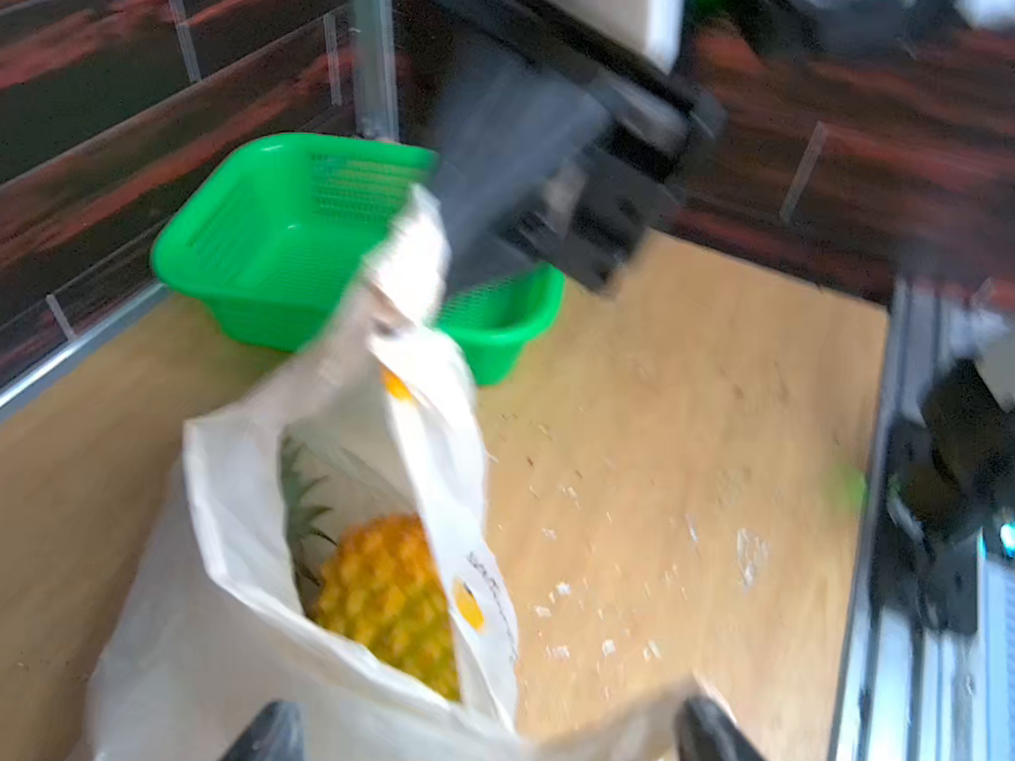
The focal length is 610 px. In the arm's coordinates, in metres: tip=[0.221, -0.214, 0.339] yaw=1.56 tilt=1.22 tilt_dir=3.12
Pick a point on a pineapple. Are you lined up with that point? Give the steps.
Pineapple: pixel (388, 595)
Spot straight below the gripper: below the image
Error right in the image ≈ -0.040 m
Error up in the image ≈ 0.121 m
Image right, in the arm's axes = (cos(yaw), sin(yaw)) = (cos(1.56), sin(1.56)) = (0.011, 1.000)
Image up, in the arm's axes = (-sin(yaw), cos(yaw)) = (-1.000, 0.011)
Move = error right × image right + error up × image up = -0.040 × (0.011, 1.000) + 0.121 × (-1.000, 0.011) = (-0.121, -0.039) m
Goal = tip + move = (0.221, -0.214) + (-0.121, -0.039) = (0.100, -0.253) m
Distance to move = √((-0.121)² + (-0.039)²) = 0.127 m
Lined up (within 0.02 m)? 0.127 ≥ 0.02, so no
